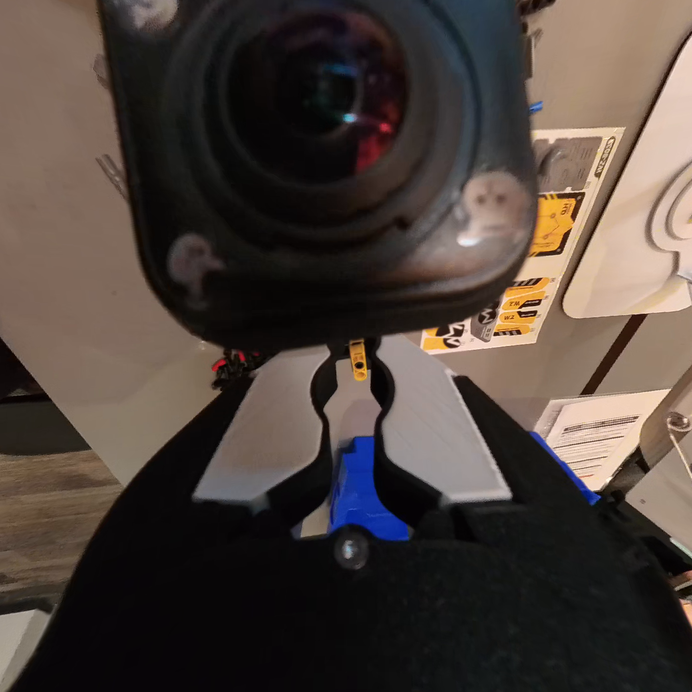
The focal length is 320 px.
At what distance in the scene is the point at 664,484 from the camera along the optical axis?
0.763 feet

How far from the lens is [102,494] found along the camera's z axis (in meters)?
1.593

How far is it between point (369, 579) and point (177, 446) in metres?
0.051

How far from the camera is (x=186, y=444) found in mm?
76

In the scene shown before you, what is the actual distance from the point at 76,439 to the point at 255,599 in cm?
51.2

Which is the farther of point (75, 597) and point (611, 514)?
point (611, 514)

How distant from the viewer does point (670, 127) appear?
0.717 ft

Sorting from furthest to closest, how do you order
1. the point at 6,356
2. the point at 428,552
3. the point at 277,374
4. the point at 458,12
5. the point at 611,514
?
the point at 611,514 > the point at 6,356 > the point at 277,374 > the point at 428,552 > the point at 458,12

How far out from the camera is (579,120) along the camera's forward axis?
0.213m

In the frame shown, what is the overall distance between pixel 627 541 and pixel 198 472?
2.181 meters

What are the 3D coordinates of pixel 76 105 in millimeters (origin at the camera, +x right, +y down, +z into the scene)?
(-148, -132, 184)

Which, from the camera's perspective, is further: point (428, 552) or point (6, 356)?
point (6, 356)

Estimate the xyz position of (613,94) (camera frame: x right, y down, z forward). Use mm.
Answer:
(178, -167, 206)

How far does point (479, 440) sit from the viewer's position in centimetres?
7.5

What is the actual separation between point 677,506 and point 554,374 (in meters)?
0.170

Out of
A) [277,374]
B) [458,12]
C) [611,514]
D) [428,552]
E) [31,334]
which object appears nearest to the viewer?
[458,12]

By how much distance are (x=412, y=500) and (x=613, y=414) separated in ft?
1.738

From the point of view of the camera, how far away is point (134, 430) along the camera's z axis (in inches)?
13.66

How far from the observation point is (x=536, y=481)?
6.5 cm

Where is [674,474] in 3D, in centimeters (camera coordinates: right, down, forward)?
(23.9, 9.3, 22.3)

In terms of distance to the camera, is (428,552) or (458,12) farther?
(428,552)

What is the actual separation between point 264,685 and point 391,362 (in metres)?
0.076

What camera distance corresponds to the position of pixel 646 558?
142.8cm
